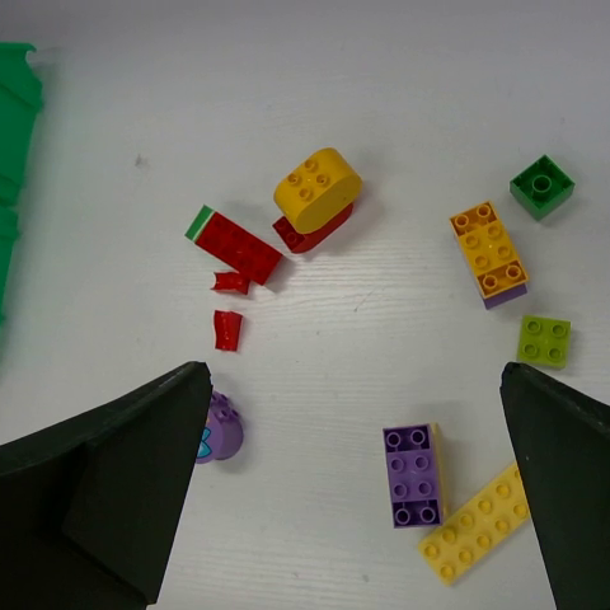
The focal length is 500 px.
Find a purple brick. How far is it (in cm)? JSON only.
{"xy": [412, 473], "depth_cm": 32.1}
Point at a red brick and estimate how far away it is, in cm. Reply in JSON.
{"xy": [238, 247], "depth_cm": 39.7}
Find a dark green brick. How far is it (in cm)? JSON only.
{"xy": [542, 186], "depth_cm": 35.9}
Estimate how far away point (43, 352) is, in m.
0.475
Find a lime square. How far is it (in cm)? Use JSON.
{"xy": [544, 339], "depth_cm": 33.4}
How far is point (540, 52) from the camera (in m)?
0.395
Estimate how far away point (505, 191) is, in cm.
38.0
